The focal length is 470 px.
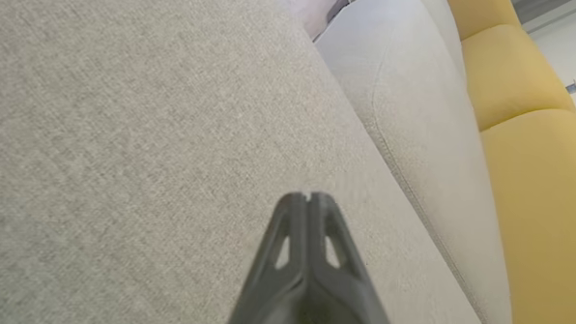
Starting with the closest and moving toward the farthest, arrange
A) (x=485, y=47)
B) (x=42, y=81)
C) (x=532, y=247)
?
(x=42, y=81)
(x=532, y=247)
(x=485, y=47)

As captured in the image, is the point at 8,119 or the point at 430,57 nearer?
the point at 8,119

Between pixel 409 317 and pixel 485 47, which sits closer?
pixel 409 317

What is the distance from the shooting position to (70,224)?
0.490 ft

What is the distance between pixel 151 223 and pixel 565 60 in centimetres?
284.0

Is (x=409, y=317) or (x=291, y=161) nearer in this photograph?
(x=291, y=161)

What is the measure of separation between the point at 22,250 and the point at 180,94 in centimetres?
10.1

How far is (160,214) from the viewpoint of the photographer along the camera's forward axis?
0.179 meters

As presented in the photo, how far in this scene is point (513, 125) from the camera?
1.580 m

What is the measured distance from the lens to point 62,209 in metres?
0.149

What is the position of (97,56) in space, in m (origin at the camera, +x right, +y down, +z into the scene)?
(-0.073, -0.041, 0.184)

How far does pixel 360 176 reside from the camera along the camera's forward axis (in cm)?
36.2

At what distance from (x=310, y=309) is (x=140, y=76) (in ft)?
0.501

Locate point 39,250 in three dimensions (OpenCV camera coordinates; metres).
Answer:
(-0.073, 0.026, 0.139)

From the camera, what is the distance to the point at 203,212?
0.646 ft

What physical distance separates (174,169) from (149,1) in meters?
0.087

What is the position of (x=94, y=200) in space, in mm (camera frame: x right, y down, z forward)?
(-65, 13, 159)

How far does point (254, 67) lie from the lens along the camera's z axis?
283mm

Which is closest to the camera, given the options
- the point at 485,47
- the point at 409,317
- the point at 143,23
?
the point at 143,23

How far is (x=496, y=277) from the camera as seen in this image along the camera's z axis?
2.618ft

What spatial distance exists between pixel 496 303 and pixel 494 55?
170.8cm

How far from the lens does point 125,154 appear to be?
0.176 m

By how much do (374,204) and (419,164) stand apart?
1.077ft
